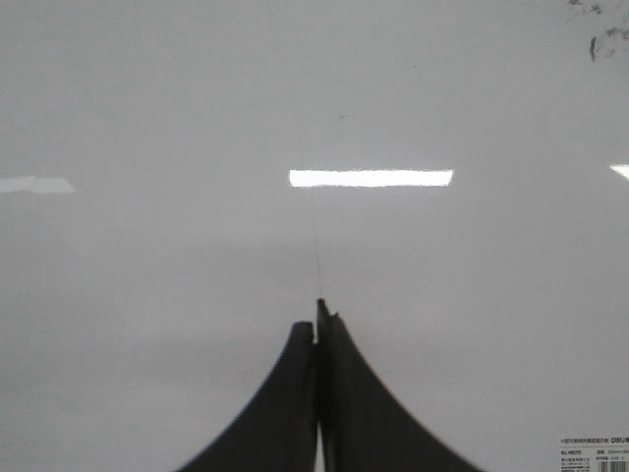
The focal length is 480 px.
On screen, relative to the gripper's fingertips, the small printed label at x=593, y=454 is lower.
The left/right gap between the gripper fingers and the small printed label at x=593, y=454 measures 179 mm right.
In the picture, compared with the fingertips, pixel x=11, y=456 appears lower.
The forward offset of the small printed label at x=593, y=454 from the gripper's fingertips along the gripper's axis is 148 mm.
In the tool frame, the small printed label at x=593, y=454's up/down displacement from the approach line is 181 mm down.
